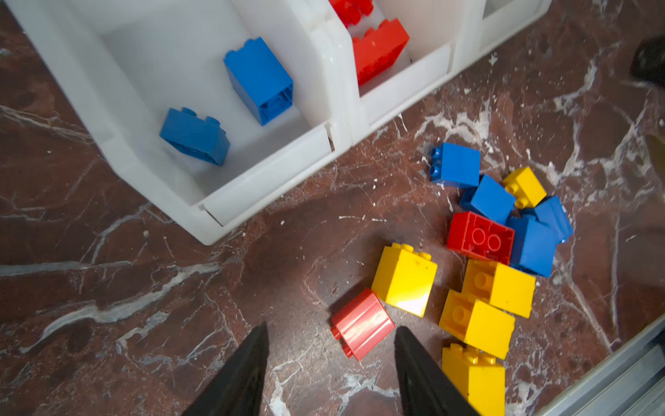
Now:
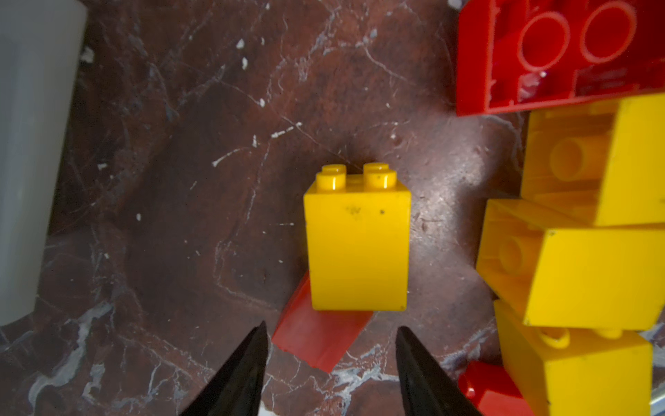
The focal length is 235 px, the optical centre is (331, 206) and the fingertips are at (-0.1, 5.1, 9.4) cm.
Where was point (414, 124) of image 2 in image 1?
[428, 243]
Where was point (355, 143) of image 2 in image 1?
[404, 239]
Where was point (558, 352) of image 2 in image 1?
[473, 364]
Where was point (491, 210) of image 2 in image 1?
[451, 294]
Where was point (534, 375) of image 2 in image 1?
[463, 376]
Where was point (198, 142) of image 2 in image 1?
[337, 204]
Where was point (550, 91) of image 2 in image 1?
[477, 253]
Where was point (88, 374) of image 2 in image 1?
[144, 319]
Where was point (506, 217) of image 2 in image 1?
[458, 297]
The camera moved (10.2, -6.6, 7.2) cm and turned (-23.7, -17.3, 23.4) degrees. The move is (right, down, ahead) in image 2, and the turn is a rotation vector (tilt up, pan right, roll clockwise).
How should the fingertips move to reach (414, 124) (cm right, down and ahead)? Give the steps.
Same point in image 1: (428, 243)
Lens distortion: small
With the camera's turn undone = (428, 243) rotated by (23.7, 17.3, -23.4) degrees = (522, 71)
Shift in x = 522 - 414 = 108 px
Pixels from centre = 522 - 331 = 191 px
Depth = (focal length * move right - pixels from centre * move ahead) / shift = (235 * 10.2 - 191 * 7.2) / 108 = (2397 - 1375.2) / 108 = 1021.8 / 108 = 9.5 cm
Right of the camera ~ 3.4 cm
Down from the camera ~ -3.1 cm
From the fingertips = (right, down, depth) - fingertips = (3.4, -3.1, 9.5) - (-0.1, 5.1, 9.4) = (3.5, -8.2, 0.1) cm
Would closing now pinch that exact spot? no
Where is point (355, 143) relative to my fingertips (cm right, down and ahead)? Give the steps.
Same point in image 1: (404, 239)
Lens distortion: small
With the camera's turn undone = (404, 239) rotated by (23.7, 17.3, -23.4) degrees = (486, 82)
Shift in x = 486 - 355 = 131 px
Pixels from centre = 486 - 331 = 155 px
Depth = (focal length * move right - pixels from centre * move ahead) / shift = (235 * 10.2 - 155 * 7.2) / 131 = (2397 - 1116) / 131 = 1281 / 131 = 9.8 cm
Right of the camera = (x - centre x) * depth / focal length = (355 - 331) * 9.8 / 235 = 1.0 cm
Down from the camera = (y - centre y) * depth / focal length = (143 - 206) * 9.8 / 235 = -2.6 cm
From the fingertips = (right, down, depth) - fingertips = (1.0, -2.6, 9.8) - (-0.1, 5.1, 9.4) = (1.1, -7.7, 0.4) cm
Would closing now pinch that exact spot? no
